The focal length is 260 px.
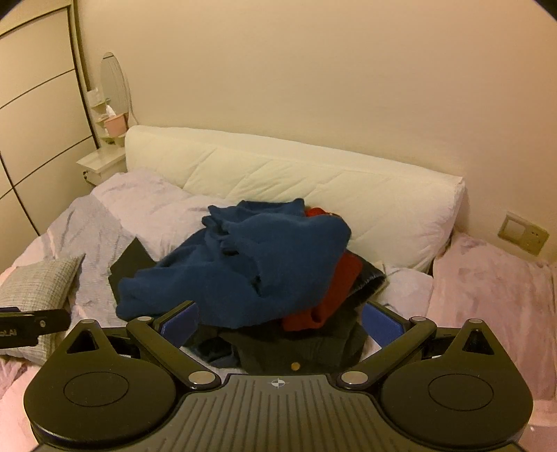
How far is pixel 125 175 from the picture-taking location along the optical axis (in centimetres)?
101.6

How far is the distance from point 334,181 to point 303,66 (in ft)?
1.198

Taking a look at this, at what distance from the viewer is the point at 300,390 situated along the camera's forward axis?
0.174 feet

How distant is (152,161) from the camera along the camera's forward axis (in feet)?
3.300

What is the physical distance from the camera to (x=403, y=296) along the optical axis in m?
0.515

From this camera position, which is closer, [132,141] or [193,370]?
[193,370]

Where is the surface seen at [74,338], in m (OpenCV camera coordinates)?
(-0.066, 0.032, 0.063)

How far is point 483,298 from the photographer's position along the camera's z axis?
0.429m

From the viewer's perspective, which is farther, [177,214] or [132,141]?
[132,141]

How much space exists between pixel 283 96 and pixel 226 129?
0.300 m

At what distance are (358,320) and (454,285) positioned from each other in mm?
251

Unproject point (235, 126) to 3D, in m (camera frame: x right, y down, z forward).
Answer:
(-0.142, -0.434, 0.902)

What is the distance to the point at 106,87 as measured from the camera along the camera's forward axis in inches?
51.13

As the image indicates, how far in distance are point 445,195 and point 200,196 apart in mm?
699

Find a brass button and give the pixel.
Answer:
(296, 366)

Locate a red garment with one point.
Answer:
[334, 295]

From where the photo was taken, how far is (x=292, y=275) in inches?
15.19

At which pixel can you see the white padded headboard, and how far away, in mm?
[313, 187], 649 mm

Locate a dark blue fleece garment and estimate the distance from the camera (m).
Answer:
[243, 267], 0.431 m

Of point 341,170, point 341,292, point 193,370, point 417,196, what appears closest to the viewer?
point 193,370

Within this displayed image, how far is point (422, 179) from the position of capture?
1.760 ft

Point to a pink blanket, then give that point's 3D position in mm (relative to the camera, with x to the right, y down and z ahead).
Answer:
(487, 278), at (516, 88, 467)
